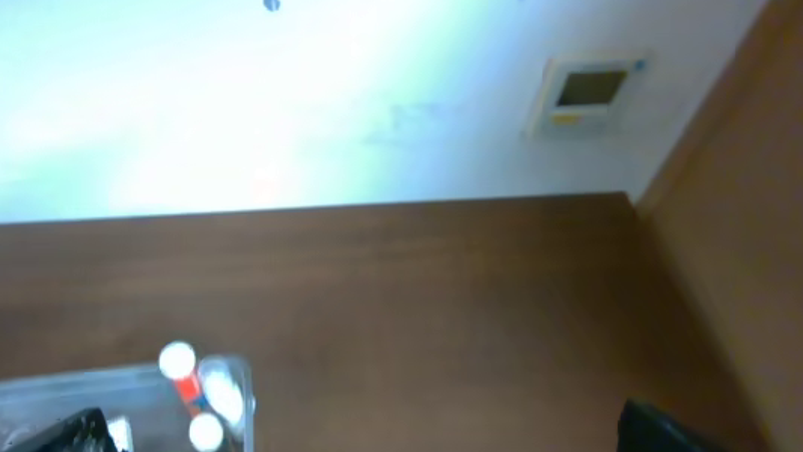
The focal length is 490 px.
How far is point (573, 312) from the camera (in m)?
0.691
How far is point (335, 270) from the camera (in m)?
0.725
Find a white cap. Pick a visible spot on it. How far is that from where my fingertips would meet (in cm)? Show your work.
Where the fingertips would meet: pixel (344, 435), depth ≈ 9.5 cm
White cap: pixel (177, 357), depth ≈ 48.9 cm
Forward = object depth − fingertip depth = 48.9 − 9.5 = 39.4 cm
Right of the fingertips ≈ -16.8 cm
Down from the fingertips ≈ 6.7 cm
Straight-line distance = √(forward² + right² + down²) = √(39.4² + (-16.8)² + 6.7²) = 43.4 cm
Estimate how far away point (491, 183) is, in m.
0.787
